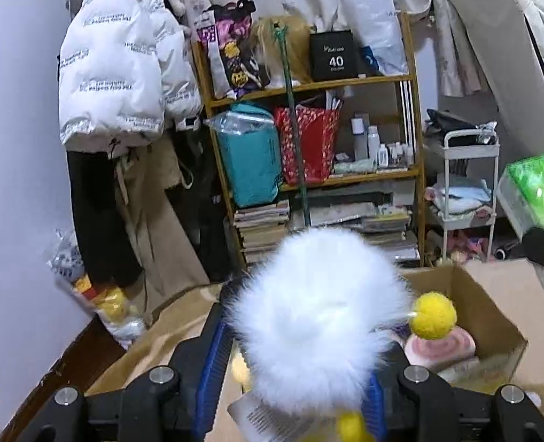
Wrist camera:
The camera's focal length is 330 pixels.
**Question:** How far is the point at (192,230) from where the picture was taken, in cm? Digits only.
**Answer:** 117.6

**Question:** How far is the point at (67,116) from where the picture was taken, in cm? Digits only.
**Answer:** 63.3

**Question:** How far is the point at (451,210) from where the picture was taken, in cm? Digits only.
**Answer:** 92.4

